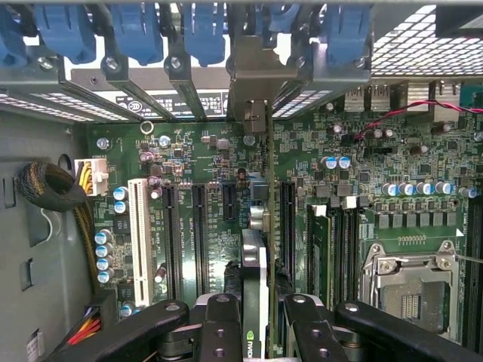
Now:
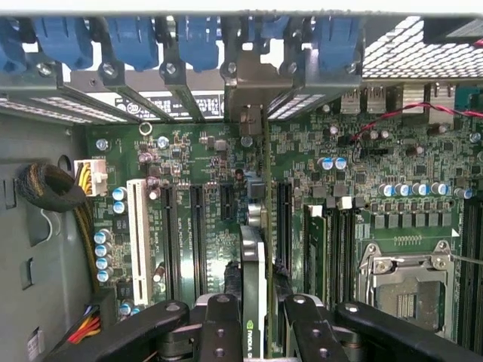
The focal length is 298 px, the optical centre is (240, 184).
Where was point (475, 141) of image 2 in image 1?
[480, 140]
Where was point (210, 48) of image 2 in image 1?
[217, 42]
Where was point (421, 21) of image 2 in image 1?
[431, 14]
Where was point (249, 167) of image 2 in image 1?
[252, 166]
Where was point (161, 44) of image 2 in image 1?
[165, 38]
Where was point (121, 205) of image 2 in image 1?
[122, 205]
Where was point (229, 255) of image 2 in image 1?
[231, 255]
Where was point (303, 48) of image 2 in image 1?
[311, 42]
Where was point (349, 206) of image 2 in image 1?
[353, 205]
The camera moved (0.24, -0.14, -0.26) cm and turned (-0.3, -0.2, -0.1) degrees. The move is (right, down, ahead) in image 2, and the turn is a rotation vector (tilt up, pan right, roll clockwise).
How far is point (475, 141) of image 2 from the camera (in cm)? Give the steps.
In image 1: (480, 140)
Lens distortion: small
Without the rotation = (480, 140) rotated by (0.3, 0.2, 0.1) degrees = (482, 139)
Disparity in x = 482 - 475 = 7 px, too small to triangulate
Depth by eye ≈ 21.9 cm
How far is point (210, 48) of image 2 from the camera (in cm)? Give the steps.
In image 1: (217, 42)
Lens distortion: small
Without the rotation = (217, 42) rotated by (0.3, 0.2, 0.1) degrees = (218, 40)
Disparity in x = 218 - 210 = 8 px, too small to triangulate
Depth by eye ≈ 8.9 cm
